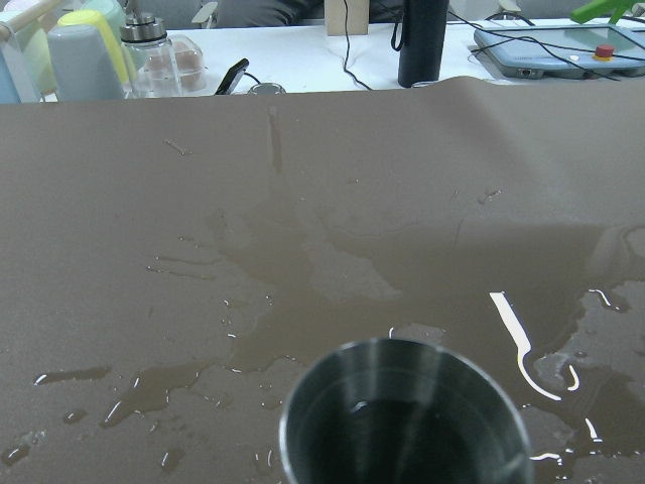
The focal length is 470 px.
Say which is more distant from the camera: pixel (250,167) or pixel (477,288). I think pixel (250,167).
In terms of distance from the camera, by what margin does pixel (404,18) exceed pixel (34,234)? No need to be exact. Roughly 425 millimeters farther from the camera.
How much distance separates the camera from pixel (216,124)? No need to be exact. Its depth is about 463 millimeters.
